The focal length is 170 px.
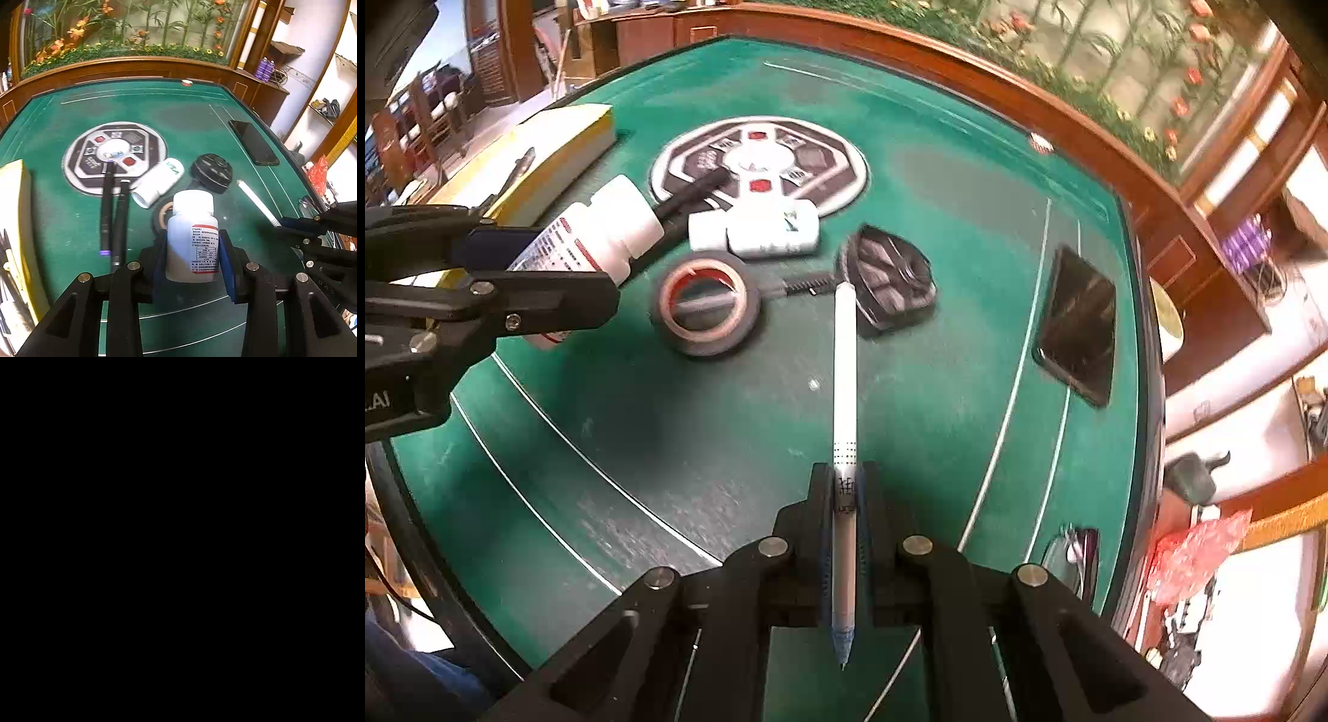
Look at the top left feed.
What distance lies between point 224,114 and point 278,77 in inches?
51.97

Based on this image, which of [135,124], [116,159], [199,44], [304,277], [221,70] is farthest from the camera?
[221,70]

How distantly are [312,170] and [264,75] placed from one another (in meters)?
0.897

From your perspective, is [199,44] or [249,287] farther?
[199,44]

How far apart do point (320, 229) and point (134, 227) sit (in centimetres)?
21.8

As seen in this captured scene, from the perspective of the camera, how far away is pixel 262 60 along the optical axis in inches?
41.04

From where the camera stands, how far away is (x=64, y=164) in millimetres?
250

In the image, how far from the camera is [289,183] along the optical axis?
0.306 m

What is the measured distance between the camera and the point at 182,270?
87mm

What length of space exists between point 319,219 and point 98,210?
270mm

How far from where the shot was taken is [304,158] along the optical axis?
112.6cm

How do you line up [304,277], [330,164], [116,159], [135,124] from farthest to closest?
[330,164], [135,124], [116,159], [304,277]

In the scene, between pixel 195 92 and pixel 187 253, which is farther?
pixel 195 92

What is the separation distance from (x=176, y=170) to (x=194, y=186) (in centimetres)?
4.0

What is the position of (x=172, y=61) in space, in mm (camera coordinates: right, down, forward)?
(-60, -854, 1010)

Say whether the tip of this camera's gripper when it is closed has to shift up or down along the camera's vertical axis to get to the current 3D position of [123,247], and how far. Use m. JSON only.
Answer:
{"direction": "down", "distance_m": 0.035}

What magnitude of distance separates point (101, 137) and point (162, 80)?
0.395m

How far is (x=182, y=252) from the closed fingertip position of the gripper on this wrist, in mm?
37

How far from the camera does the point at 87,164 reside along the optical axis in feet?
0.845

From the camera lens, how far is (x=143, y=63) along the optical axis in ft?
3.241

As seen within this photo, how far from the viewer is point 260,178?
0.300 metres

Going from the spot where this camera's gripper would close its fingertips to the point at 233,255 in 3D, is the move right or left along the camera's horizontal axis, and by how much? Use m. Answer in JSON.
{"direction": "right", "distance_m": 0.020}

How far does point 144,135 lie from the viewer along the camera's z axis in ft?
1.065

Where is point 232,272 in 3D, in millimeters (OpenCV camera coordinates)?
(26, 46, 70)

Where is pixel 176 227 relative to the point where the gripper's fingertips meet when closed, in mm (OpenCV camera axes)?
(-11, -13, -27)

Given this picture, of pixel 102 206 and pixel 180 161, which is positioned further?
pixel 180 161

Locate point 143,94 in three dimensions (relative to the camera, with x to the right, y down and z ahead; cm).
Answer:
(-11.0, -25.8, 46.2)
